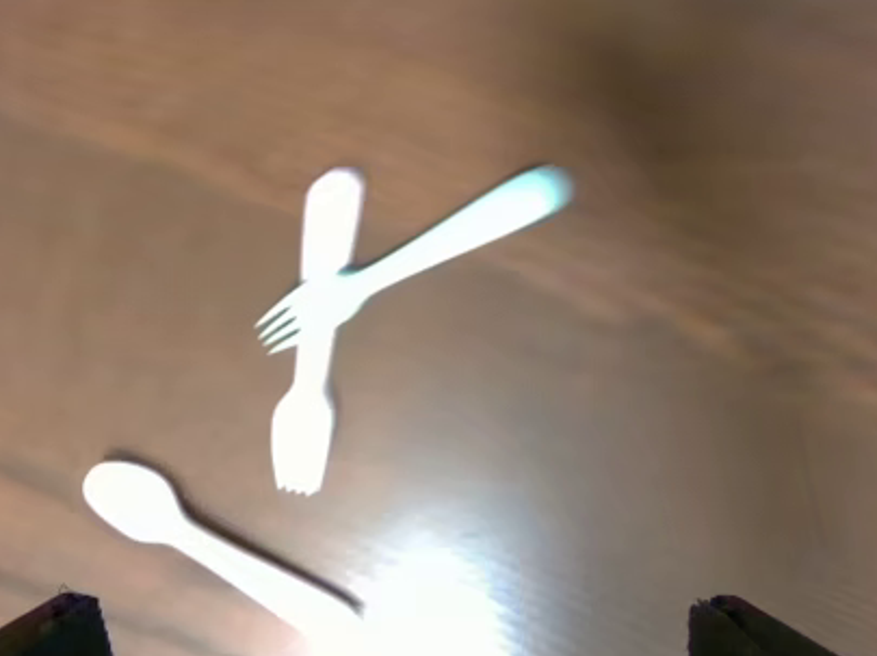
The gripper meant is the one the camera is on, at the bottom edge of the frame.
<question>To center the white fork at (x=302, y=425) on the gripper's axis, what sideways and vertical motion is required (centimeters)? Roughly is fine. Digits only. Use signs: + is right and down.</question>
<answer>[-4, +10]</answer>
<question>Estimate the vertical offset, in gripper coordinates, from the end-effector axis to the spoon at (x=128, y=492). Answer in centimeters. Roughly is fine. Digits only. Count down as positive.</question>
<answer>+14</answer>
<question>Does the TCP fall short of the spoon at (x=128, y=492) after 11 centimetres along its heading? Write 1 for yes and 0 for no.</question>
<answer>1</answer>
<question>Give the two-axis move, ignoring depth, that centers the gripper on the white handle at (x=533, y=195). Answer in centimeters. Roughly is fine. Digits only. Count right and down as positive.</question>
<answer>[+7, -1]</answer>
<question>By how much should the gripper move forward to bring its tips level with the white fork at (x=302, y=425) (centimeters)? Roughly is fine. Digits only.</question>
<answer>23</answer>
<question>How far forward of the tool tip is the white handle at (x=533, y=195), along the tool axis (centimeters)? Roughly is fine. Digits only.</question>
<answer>26</answer>
